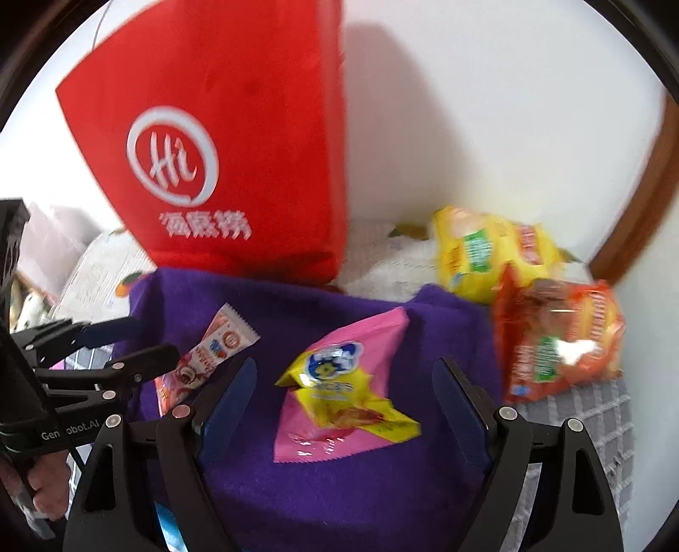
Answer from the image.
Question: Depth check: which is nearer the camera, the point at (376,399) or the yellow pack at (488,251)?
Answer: The point at (376,399).

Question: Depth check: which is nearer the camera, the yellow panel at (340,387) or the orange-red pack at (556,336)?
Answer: The yellow panel.

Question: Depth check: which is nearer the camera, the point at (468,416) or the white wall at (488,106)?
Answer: The point at (468,416).

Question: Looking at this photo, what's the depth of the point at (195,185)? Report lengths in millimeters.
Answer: 151 millimeters.

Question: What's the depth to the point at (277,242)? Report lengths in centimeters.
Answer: 19.7 centimeters.

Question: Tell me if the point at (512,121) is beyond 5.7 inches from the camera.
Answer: Yes.

